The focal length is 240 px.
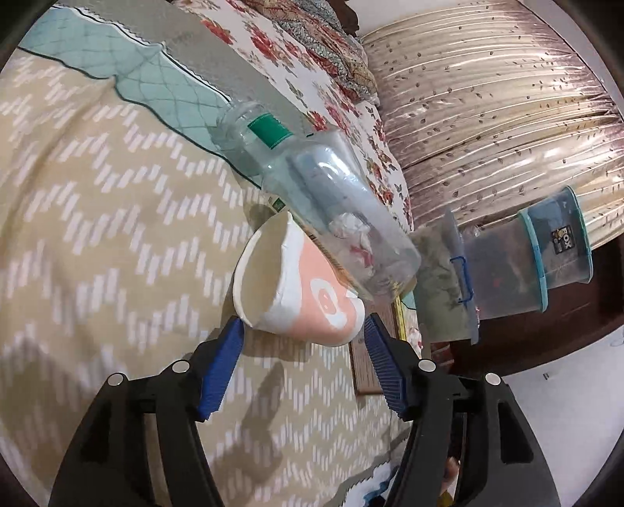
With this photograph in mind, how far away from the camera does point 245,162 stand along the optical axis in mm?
185

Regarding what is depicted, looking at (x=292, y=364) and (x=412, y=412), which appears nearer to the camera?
(x=412, y=412)

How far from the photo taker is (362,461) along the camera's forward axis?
0.681 feet

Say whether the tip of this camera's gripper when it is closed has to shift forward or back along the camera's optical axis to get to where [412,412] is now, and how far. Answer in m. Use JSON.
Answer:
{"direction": "back", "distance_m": 0.069}

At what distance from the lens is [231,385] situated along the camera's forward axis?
0.12 metres

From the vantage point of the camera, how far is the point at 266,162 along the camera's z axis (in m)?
0.16

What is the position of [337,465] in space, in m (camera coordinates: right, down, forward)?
(0.032, 0.203, 0.176)

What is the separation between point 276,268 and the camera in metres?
0.12

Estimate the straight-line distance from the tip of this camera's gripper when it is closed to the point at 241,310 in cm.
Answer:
3.6

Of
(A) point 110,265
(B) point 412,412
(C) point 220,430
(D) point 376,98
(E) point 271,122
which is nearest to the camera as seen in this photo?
(B) point 412,412

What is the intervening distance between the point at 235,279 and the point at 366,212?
98 mm

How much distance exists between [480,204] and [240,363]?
1486 millimetres

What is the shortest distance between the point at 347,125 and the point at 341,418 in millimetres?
1022

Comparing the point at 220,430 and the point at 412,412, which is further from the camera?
the point at 220,430

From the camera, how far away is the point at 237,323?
0.11 metres

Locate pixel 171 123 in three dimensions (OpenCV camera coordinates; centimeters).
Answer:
(-9.5, -9.9, 12.9)

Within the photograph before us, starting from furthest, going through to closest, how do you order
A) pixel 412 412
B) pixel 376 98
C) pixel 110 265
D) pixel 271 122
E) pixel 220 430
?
pixel 376 98 → pixel 271 122 → pixel 220 430 → pixel 110 265 → pixel 412 412

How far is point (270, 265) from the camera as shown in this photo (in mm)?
128

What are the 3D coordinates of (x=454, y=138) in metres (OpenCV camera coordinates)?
(0.945, -0.794, 1.160)

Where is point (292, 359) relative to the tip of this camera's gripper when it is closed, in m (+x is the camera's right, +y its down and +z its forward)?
(-0.010, 0.039, 0.041)

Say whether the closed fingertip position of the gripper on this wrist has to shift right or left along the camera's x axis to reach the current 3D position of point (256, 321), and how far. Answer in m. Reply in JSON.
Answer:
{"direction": "left", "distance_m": 0.023}

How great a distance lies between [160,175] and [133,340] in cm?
9.4

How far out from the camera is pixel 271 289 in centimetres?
11.5

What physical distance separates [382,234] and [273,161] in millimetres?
93

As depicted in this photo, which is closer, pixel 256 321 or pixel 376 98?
pixel 256 321

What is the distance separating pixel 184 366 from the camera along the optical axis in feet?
0.24

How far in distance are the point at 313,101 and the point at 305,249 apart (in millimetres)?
742
